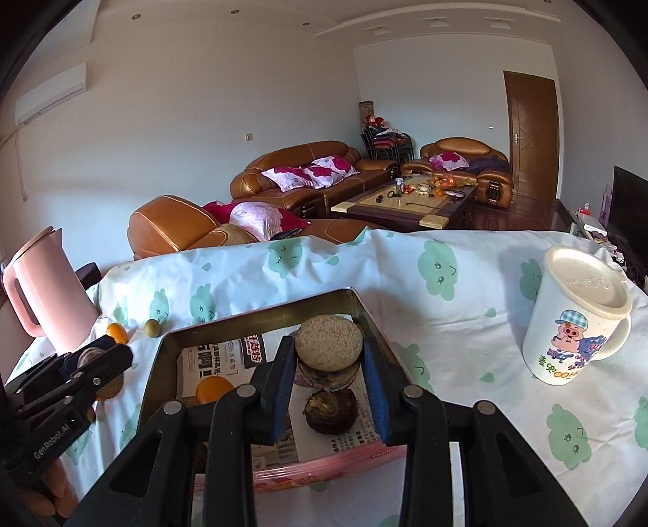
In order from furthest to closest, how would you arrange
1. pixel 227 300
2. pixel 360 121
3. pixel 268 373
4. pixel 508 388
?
1. pixel 360 121
2. pixel 227 300
3. pixel 508 388
4. pixel 268 373

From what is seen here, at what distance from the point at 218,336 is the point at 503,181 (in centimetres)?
330.5

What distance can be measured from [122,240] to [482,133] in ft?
15.973

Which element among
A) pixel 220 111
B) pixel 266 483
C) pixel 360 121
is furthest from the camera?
pixel 360 121

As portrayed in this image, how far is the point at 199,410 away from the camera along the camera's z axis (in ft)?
0.222

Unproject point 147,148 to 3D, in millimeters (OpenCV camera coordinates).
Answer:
(-1667, -1220, 1625)

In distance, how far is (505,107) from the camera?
2363 millimetres

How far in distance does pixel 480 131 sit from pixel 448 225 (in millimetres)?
3046

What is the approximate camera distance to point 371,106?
3649mm

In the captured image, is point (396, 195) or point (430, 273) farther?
point (396, 195)

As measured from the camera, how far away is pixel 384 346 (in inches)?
6.71

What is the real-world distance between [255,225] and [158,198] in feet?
2.132

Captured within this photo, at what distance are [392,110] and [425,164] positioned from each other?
1486 millimetres

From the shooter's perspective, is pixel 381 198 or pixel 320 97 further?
pixel 320 97

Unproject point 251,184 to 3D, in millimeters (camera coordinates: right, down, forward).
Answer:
(-764, -961, 2312)

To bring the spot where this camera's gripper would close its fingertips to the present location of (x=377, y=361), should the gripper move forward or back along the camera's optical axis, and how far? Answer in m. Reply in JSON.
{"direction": "back", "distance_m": 0.036}

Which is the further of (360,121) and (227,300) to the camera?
(360,121)

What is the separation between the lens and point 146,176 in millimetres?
1719

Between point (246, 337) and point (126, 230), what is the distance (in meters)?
2.351

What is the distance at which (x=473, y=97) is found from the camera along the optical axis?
2581mm

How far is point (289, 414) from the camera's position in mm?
175

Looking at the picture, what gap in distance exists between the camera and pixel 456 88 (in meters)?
2.653

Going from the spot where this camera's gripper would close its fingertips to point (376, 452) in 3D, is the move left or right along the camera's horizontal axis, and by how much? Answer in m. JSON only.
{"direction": "right", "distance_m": 0.026}

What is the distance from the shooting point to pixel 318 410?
0.507 feet

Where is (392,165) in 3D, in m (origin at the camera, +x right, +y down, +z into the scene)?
(0.932, -1.625, 3.202)

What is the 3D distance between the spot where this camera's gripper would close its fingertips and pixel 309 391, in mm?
87

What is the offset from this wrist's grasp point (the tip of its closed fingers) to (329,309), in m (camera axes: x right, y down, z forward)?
(0.002, -0.007, 0.119)
